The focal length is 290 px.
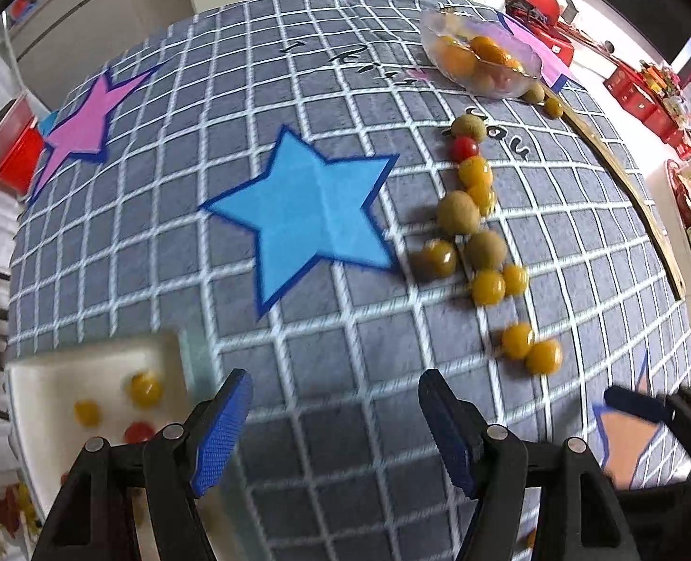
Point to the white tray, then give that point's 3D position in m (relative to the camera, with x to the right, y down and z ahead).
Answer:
[95,352], at (-0.164, 0.045, 0.136)

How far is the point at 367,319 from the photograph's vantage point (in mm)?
157

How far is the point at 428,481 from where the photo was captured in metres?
0.133

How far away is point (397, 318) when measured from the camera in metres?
0.158

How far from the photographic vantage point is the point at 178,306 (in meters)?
0.155

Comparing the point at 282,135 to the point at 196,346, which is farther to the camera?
the point at 282,135

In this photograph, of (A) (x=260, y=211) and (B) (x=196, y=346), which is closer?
(B) (x=196, y=346)

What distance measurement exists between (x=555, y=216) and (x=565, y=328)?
0.086 meters

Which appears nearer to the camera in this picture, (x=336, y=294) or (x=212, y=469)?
(x=212, y=469)

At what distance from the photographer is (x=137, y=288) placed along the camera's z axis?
0.157 meters

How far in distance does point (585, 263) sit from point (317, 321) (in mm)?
207

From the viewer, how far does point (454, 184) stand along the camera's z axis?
181 millimetres

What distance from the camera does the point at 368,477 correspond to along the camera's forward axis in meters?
0.134

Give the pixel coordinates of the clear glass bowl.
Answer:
(523, 53)

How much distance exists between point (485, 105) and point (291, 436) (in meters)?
0.296

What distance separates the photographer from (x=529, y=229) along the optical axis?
6.90 inches

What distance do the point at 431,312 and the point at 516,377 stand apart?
0.070 metres

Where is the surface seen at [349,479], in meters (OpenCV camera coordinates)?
(0.003, 0.108, 0.133)

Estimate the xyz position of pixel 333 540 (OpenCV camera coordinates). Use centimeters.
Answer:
(-0.5, 15.2, 12.1)
